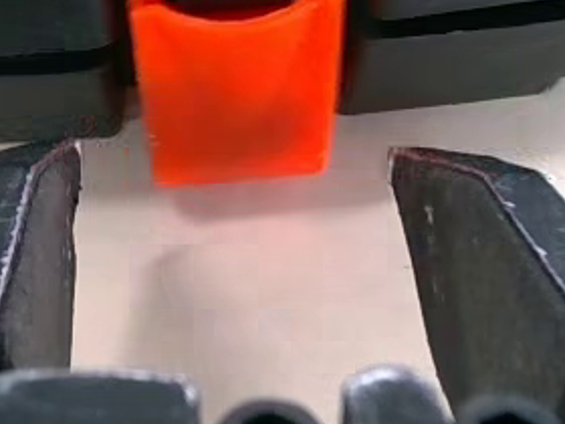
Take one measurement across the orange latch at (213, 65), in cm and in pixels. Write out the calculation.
True size ≈ 2.5 cm
Opposite edges: (138, 72), (339, 56)
Size in the image = √((339 - 138)² + (72 - 56)²) = 202 px
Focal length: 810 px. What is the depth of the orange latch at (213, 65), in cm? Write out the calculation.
Depth = focal length × true size / size in the image = 810 × 2.5 / 202 = 10.0 cm
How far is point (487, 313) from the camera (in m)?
0.080
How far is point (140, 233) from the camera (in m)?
0.125
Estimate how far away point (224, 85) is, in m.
0.102
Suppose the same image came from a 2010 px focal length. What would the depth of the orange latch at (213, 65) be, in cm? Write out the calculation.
Depth = focal length × true size / size in the image = 2010 × 2.5 / 202 = 24.9 cm
